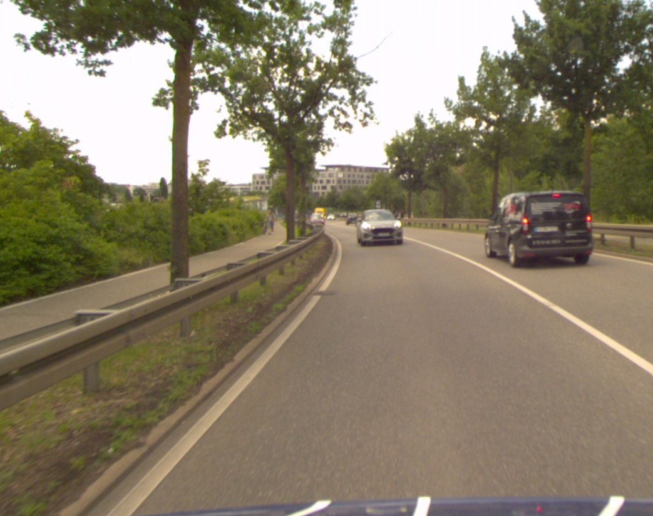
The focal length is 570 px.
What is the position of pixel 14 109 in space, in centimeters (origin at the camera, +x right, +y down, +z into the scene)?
(-786, -392, 1627)

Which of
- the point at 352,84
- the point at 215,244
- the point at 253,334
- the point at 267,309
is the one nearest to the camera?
the point at 253,334

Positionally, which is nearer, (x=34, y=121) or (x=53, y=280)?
(x=53, y=280)

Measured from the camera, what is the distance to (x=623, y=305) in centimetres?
827

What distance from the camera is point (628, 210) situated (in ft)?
106

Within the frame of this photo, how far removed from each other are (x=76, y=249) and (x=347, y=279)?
549 cm

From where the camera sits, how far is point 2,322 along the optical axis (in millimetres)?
9202

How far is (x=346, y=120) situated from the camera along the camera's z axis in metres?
21.8

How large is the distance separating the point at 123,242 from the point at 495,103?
20.8 m

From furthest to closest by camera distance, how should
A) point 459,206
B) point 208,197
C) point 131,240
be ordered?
point 459,206 → point 208,197 → point 131,240

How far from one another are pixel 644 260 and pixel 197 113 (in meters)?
13.6

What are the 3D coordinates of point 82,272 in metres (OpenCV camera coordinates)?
(-4.60, 0.22, 12.34)

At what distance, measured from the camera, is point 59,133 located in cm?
1584

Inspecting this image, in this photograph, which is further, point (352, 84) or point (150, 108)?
point (352, 84)

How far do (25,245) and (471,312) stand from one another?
7635mm

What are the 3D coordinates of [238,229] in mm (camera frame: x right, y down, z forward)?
(-3740, -1399, 27858)

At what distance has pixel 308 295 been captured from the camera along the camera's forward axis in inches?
428

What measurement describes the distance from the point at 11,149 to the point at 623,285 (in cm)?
1400

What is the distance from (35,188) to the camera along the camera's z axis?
12496 millimetres

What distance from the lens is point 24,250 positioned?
10459mm

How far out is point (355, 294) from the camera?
10996mm

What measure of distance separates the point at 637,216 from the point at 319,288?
85.0ft

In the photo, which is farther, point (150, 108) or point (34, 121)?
point (150, 108)
